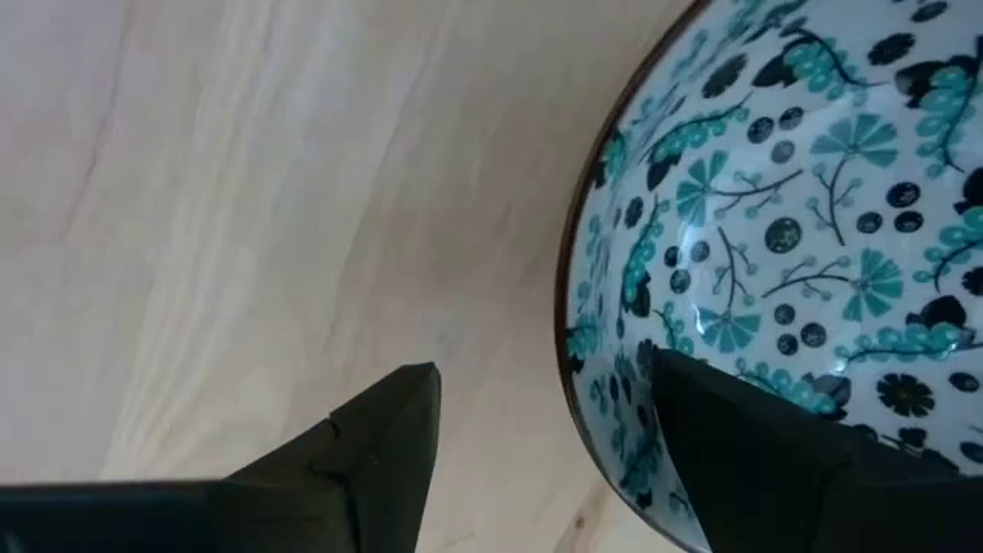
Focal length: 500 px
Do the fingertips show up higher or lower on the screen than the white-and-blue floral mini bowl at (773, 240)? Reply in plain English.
The fingertips are lower in the image.
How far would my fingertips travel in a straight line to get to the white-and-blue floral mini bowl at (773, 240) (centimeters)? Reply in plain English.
Distance from the claw tips to the white-and-blue floral mini bowl at (773, 240) is estimated at 6.8 centimeters.
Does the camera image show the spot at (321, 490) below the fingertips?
Yes.
